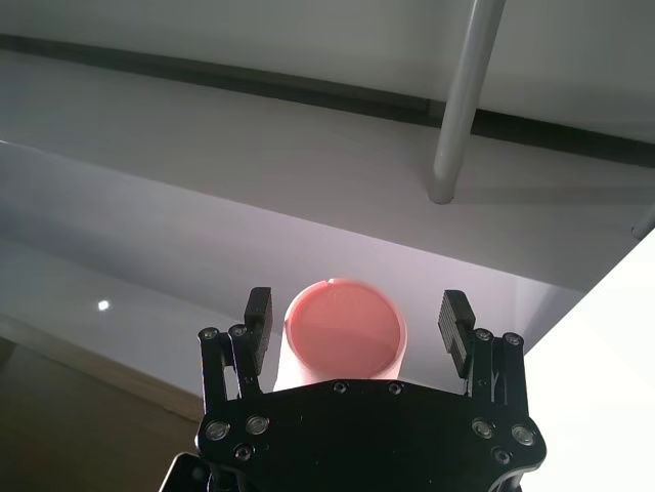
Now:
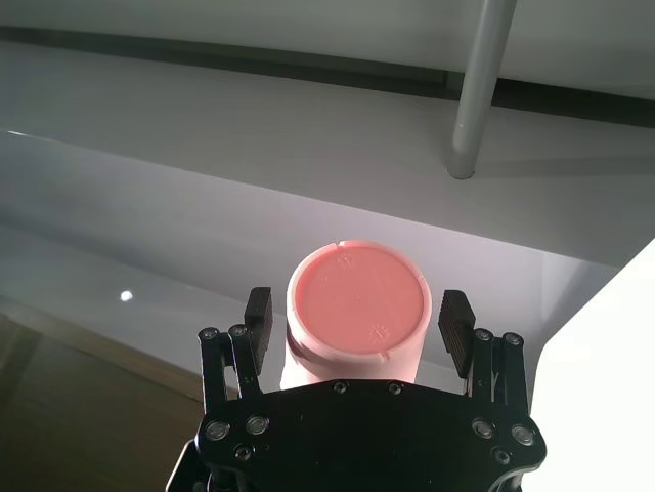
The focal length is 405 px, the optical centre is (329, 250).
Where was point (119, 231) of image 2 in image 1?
[102, 241]
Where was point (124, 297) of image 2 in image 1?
[101, 306]
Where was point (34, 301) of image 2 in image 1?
[10, 310]
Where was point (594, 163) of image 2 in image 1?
[564, 193]
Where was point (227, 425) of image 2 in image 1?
on the gripper
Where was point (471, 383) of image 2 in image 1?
on the gripper
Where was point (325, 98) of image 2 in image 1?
[313, 120]
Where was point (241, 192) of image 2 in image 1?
[228, 209]
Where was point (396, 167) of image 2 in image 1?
[380, 190]
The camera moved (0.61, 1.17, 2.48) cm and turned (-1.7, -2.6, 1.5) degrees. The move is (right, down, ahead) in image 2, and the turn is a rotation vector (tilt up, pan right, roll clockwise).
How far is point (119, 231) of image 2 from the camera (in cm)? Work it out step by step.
Match in image 1: (102, 241)
Lens distortion: small
Without the rotation = (102, 241) rotated by (1.7, 2.6, -1.5) degrees = (125, 235)
Shift in x = 125 − 119 = 6 px, too small to triangulate
Depth ≈ 113.8 cm
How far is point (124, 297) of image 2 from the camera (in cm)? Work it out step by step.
Match in image 1: (101, 306)
Lens distortion: small
Without the rotation = (101, 306) rotated by (1.7, 2.6, -1.5) degrees = (127, 298)
Shift in x = 127 − 124 = 3 px, too small to triangulate
Depth ≈ 123.5 cm
